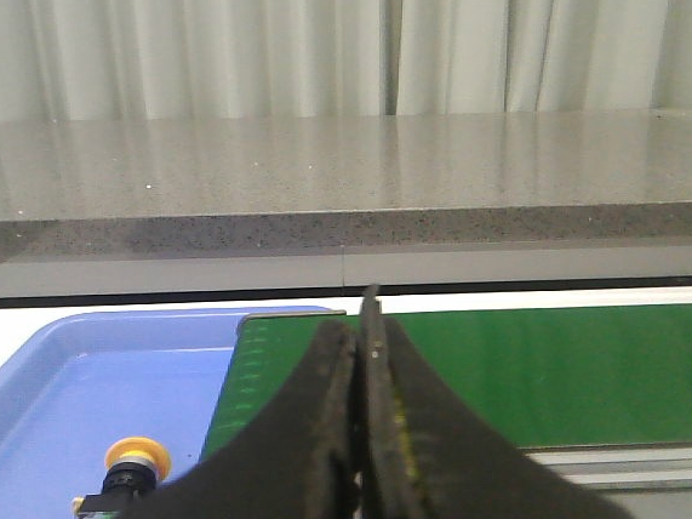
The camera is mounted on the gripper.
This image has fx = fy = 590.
The green conveyor belt @ (550, 364) lies at roughly 37.3 centimetres from the camera.
The blue tray @ (55, 381) lies at roughly 50.0 centimetres from the camera.
The button @ (130, 471) lies at roughly 35.7 centimetres from the camera.
Point (155, 330) lies at roughly 53.3 centimetres from the camera.
Point (416, 6) lies at roughly 107.9 centimetres from the camera.
